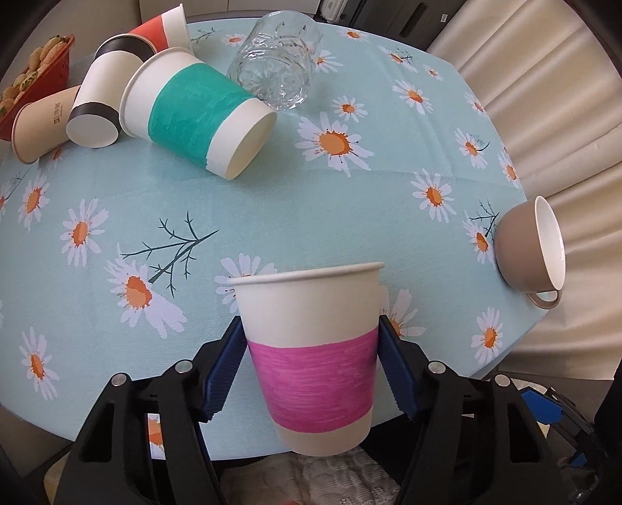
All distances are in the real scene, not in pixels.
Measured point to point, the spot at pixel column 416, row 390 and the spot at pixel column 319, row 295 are 48 millimeters apart.
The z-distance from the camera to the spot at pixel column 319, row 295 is 81 millimeters.
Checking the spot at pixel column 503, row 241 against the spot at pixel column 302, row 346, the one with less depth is the spot at pixel column 302, row 346.
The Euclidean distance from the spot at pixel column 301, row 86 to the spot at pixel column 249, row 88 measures 41 millimeters.
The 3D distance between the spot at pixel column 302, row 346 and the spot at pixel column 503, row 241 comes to 232 millimeters.
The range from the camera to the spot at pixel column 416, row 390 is 66 millimeters.
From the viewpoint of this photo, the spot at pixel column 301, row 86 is 149 millimeters away.
